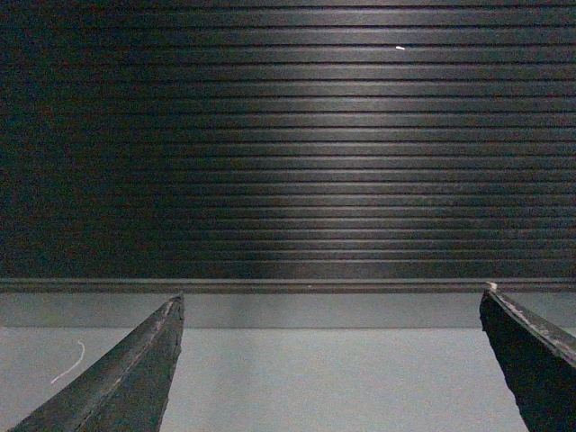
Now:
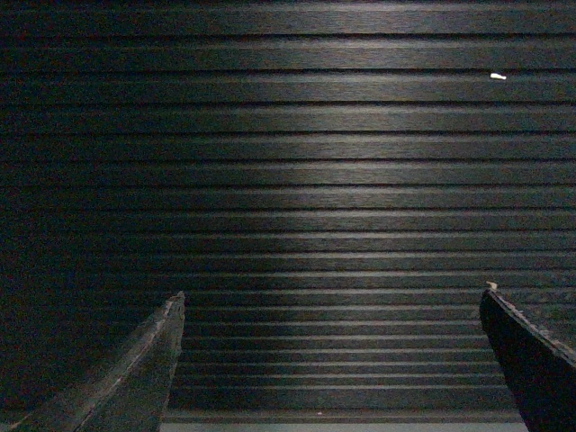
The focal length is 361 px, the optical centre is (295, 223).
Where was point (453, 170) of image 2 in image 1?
[387, 105]
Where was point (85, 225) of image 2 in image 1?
[186, 137]
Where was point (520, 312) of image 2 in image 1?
on the gripper
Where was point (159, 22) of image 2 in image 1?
[237, 26]
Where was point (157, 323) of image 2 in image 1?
on the gripper
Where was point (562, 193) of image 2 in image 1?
[450, 120]
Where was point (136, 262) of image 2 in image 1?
[211, 161]
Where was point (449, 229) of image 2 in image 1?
[389, 141]
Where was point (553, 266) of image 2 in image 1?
[451, 167]
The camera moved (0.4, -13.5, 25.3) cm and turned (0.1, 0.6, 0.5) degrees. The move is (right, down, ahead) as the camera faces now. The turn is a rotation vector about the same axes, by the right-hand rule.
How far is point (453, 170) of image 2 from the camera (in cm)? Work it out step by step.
Match in image 1: (387, 105)
Lens distortion: small
Corrected for the turn = (387, 105) rotated by (-0.1, -0.6, -0.5) degrees = (382, 105)
Parallax in x = 382 - 453 = -71 px
Pixels from centre = 382 - 295 = 87 px
Depth = (focal length * move right - pixels from centre * move ahead) / parallax = (361 * 0.4 - 87 * 25.3) / (-71) = (144.4 - 2201.1) / (-71) = -2056.7 / (-71) = 29.0 cm
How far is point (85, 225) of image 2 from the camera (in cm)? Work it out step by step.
Match in image 1: (186, 137)
Lens distortion: small
Corrected for the turn = (186, 137) rotated by (-0.1, -0.6, -0.5) degrees = (181, 138)
Parallax in x = 181 - 85 = 96 px
Pixels from centre = 181 - 295 = -114 px
Depth = (focal length * move right - pixels from centre * move ahead) / parallax = (361 * 0.4 - (-114) * 25.3) / 96 = (144.4 - (-2884.2)) / 96 = 3028.6 / 96 = 31.5 cm
